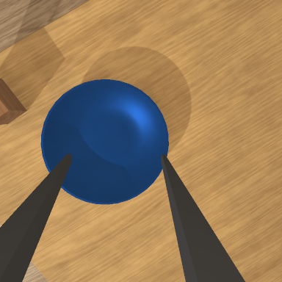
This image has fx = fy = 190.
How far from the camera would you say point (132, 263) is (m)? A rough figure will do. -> ~0.33m
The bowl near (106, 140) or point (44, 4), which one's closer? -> The bowl near (106, 140)
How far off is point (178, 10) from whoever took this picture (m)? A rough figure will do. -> ~0.28m
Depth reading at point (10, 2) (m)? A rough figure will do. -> ~0.77m
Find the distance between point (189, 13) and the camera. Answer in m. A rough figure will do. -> ~0.28m
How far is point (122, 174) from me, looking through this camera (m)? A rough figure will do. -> ~0.29m
